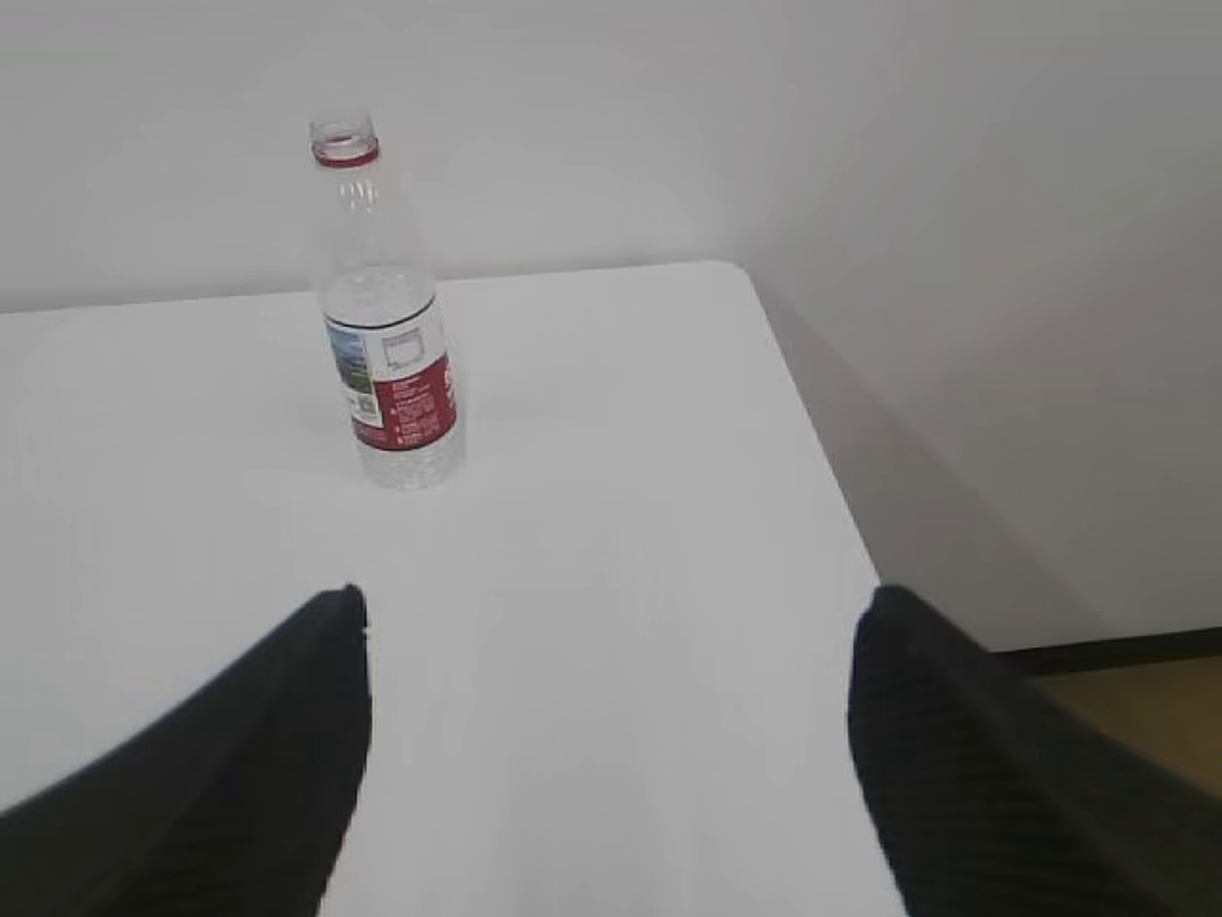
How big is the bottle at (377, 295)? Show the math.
Physical size: about 21.6 cm
Opposite edges: (336, 120), (423, 486)
Apparent size = sqrt((423 - 336)^2 + (486 - 120)^2) = 376 px
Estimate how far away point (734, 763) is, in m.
0.432
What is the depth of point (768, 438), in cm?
60.2
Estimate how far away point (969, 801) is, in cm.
8.6
